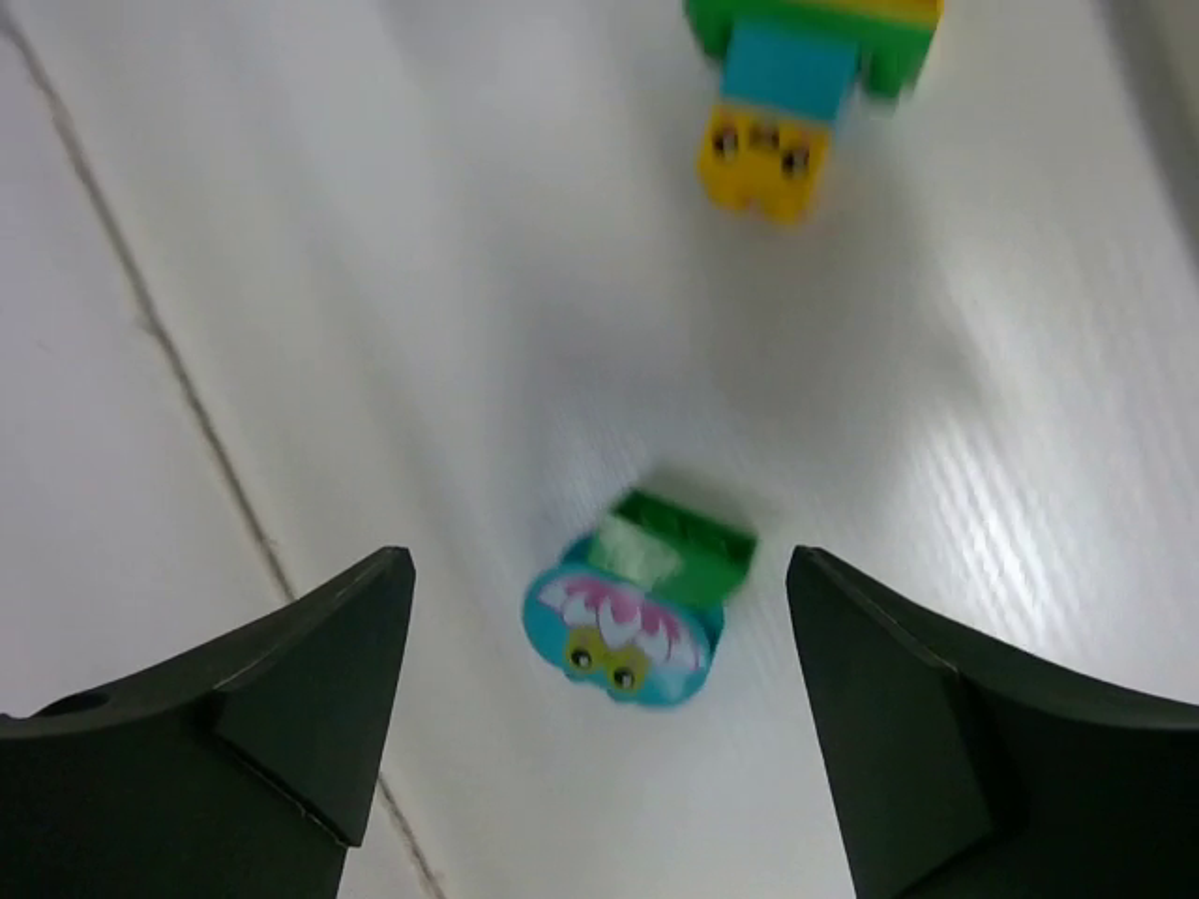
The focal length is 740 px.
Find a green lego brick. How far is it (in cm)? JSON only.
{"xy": [684, 557], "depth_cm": 22.1}
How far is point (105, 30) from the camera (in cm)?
28.0
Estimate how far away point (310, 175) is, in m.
0.266
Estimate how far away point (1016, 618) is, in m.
0.224
